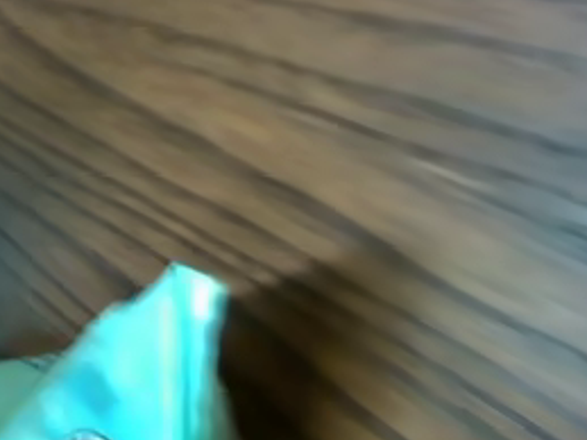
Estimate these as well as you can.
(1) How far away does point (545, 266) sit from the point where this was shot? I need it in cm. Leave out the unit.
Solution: 9.5
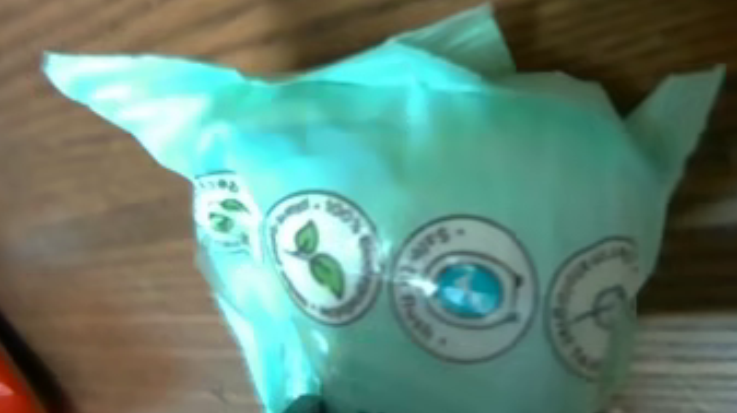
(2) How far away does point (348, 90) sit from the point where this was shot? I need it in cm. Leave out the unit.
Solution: 8.0
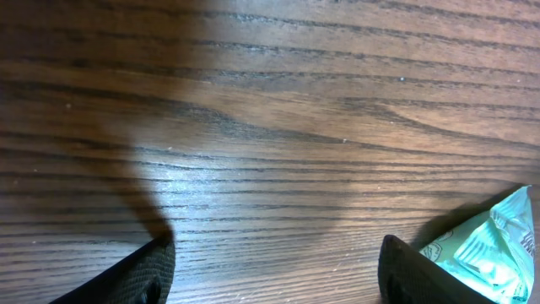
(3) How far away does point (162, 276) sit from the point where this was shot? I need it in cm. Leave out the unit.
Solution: 8.7
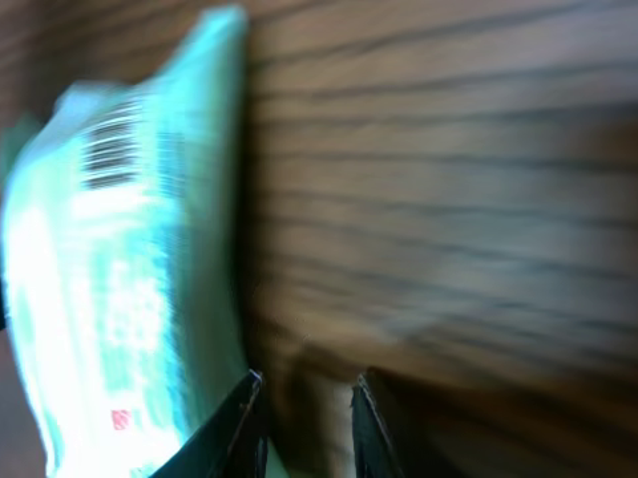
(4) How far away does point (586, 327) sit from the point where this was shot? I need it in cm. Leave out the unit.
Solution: 7.3
